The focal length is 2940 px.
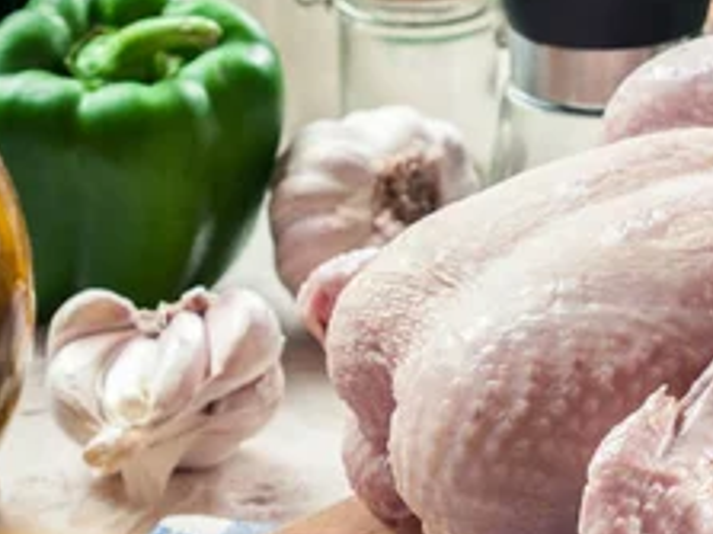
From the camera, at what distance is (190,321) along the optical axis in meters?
2.16

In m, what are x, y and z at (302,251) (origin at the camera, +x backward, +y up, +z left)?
(-2.37, 0.01, 0.04)

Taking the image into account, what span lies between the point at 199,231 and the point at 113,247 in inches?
2.9

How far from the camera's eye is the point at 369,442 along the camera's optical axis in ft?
5.90

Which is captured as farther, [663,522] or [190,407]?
[190,407]

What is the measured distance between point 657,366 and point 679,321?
0.03 metres

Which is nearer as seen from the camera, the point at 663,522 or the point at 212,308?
the point at 663,522

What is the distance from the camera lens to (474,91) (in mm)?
2560

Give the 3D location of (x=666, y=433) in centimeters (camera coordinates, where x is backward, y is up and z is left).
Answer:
(-156, -9, -17)

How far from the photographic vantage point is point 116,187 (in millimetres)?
2342

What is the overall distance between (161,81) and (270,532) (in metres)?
0.57

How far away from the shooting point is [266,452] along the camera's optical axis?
2.21 meters

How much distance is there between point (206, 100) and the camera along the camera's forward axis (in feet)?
7.72

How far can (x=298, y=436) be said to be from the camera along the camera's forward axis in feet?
7.32

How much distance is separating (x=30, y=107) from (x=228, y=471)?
1.17ft

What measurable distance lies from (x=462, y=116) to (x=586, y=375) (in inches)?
38.0

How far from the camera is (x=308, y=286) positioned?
6.24 feet

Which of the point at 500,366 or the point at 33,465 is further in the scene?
the point at 33,465

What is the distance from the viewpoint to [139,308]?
2.37 meters

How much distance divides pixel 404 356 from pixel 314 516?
0.69ft

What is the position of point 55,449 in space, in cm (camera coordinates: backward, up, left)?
(-221, -14, 22)
